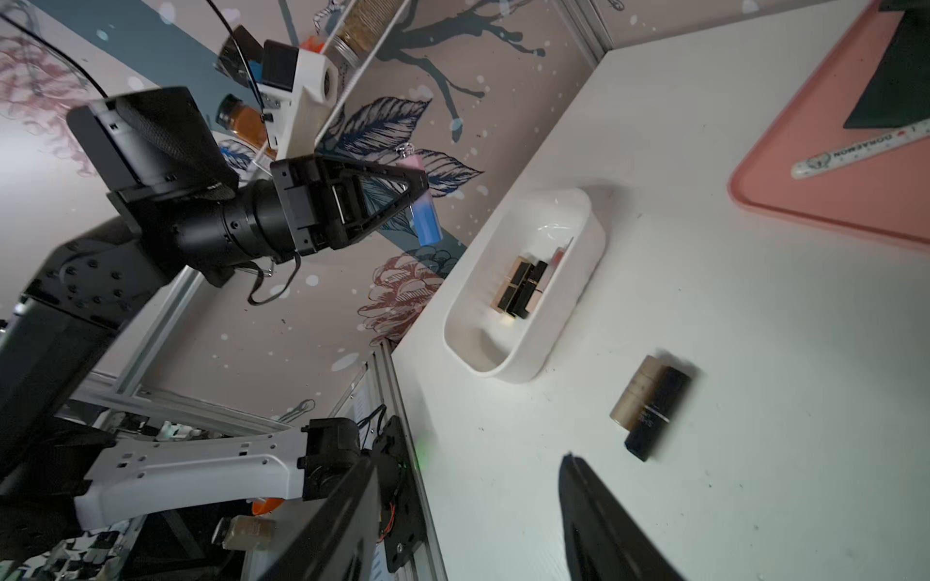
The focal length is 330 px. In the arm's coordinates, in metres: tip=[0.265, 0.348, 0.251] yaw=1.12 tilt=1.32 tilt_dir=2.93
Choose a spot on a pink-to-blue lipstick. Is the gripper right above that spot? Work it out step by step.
Pink-to-blue lipstick: at (421, 206)
Spot straight below the gripper: (709, 562)
Gap right in the picture ≈ -0.066 m
Gap up in the picture ≈ 0.210 m
Picture right, in the arm's axes = (cos(yaw), sin(yaw)) = (cos(1.12), sin(1.12)) = (0.436, 0.900)
Picture up, in the arm's axes = (-sin(yaw), cos(yaw)) = (-0.900, 0.436)
Move = gap right × picture right + gap up × picture up = -0.066 × (0.436, 0.900) + 0.210 × (-0.900, 0.436) = (-0.218, 0.032) m
New position = tip + move = (0.265, 0.348) + (-0.218, 0.032) = (0.047, 0.380) m
Distance to move = √((-0.218)² + 0.032²) = 0.220 m
Lined up (within 0.02 m)? 0.220 ≥ 0.02, so no
